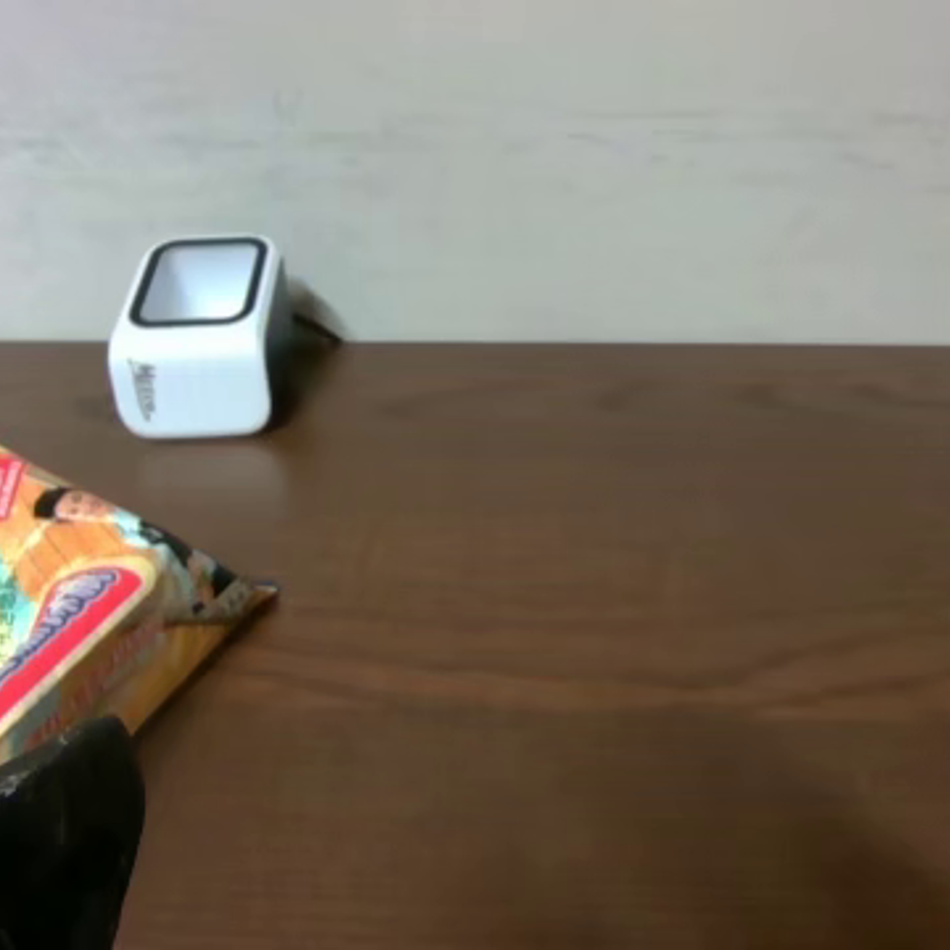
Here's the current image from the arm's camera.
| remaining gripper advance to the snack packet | 16.9 cm. |
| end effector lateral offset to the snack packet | Left by 16.4 cm. |
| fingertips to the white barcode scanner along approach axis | 38.0 cm. |
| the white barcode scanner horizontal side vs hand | Left. |
